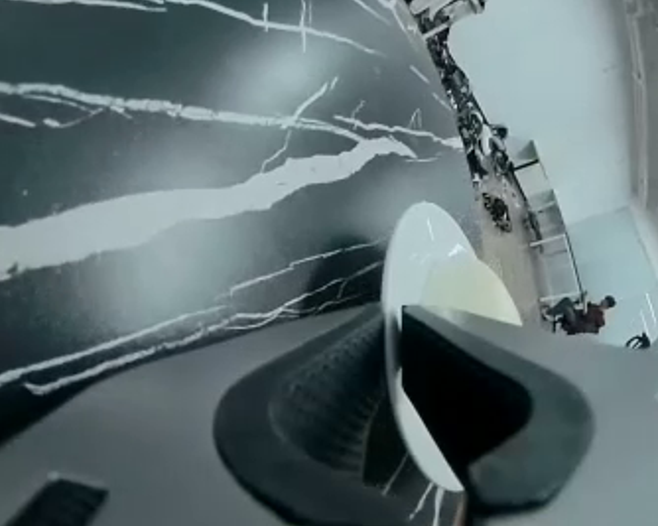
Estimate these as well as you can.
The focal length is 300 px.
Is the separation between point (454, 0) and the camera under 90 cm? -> No.
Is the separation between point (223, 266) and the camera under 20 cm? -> Yes.
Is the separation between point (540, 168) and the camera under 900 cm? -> Yes.
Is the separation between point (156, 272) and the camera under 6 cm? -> No.
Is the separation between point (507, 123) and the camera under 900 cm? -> Yes.
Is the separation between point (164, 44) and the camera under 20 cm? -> Yes.
